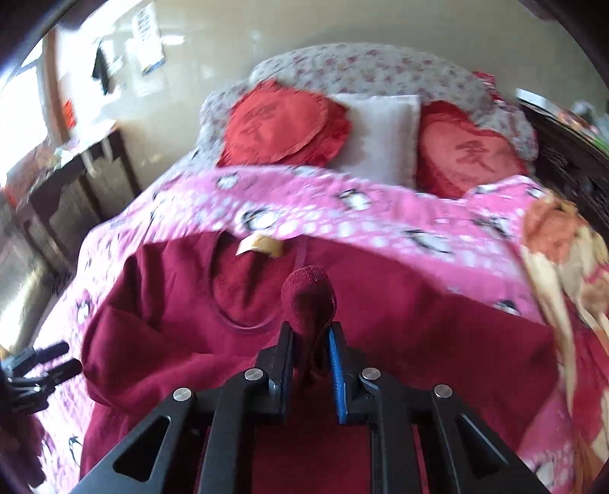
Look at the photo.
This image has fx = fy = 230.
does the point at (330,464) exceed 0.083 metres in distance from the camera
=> yes
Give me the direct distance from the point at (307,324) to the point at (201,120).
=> It's about 0.967 metres.
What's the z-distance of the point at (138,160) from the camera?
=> 1.231 metres.
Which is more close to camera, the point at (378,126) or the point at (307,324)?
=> The point at (307,324) is nearer the lens.
